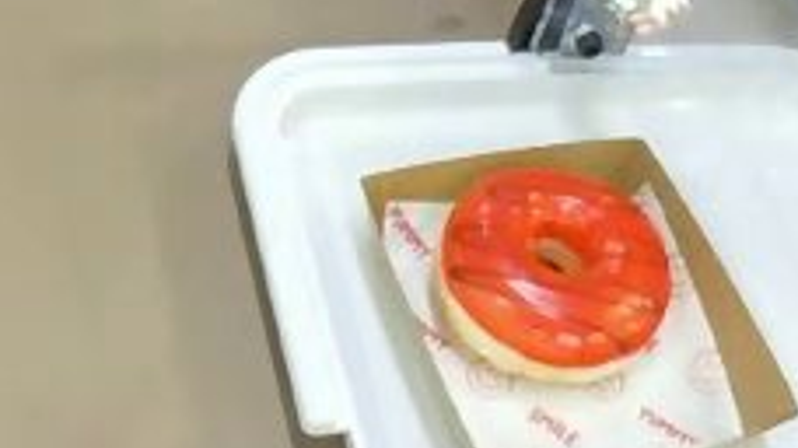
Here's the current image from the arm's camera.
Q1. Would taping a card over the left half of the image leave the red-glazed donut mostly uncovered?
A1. yes

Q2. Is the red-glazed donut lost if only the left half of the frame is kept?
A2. yes

